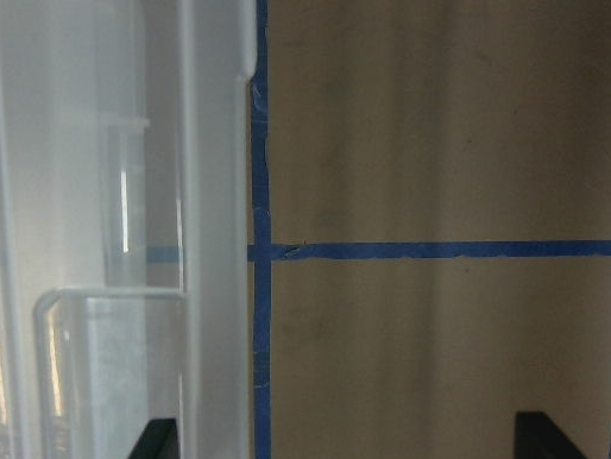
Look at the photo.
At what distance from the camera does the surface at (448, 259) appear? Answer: The camera is 0.34 m from the surface at (448, 259).
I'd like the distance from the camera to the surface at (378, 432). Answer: Its depth is about 0.35 m.
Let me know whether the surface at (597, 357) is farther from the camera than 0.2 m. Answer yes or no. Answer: yes
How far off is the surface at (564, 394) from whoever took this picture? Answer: Depth: 0.36 m.
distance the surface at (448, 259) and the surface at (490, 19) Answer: I'd say 0.14 m.
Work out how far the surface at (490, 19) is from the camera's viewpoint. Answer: The surface at (490, 19) sits about 0.32 m away.
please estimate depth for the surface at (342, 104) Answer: Maybe 0.32 m.
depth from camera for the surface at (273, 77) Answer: I'd estimate 0.31 m.
